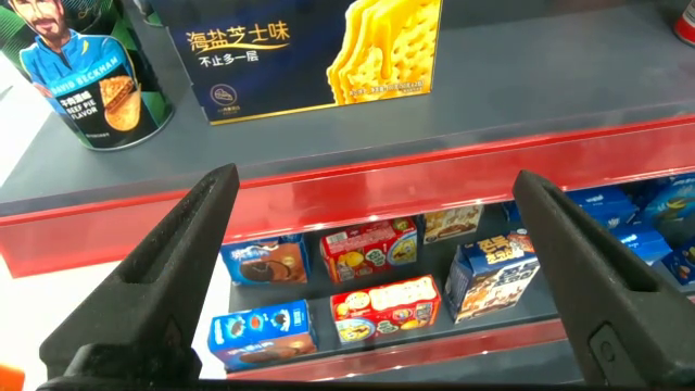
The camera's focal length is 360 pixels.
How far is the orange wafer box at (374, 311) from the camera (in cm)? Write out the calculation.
Actual span: about 12.9 cm
Opposite edges: (334, 320), (440, 298)
Span in pixels = sqrt((440 - 334)^2 + (320 - 298)^2) = 108 px
Distance from the camera = focal length * actual span / span in pixels = 360 * 12.9 / 108 = 43.0 cm
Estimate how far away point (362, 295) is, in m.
0.430
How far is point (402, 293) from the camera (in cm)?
42.9
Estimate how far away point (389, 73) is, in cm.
21.0
